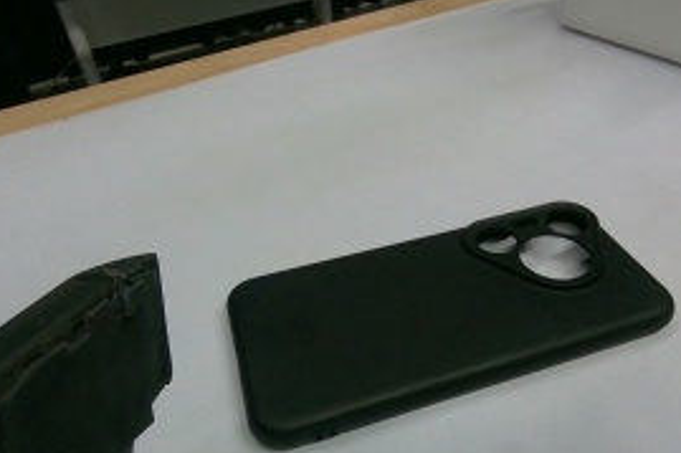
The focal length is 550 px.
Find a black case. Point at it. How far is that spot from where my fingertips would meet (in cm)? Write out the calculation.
Where the fingertips would meet: pixel (435, 290), depth ≈ 11.2 cm
Black case: pixel (444, 317), depth ≈ 20.2 cm
Ahead = object depth − fingertip depth = 20.2 − 11.2 = 9.0 cm
Right of the fingertips ≈ 1.2 cm
Down from the fingertips ≈ 1.5 cm
Straight-line distance = √(ahead² + right² + down²) = √(9.0² + 1.2² + 1.5²) = 9.2 cm
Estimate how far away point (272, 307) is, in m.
0.21
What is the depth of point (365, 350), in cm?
19.2
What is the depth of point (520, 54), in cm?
42.2
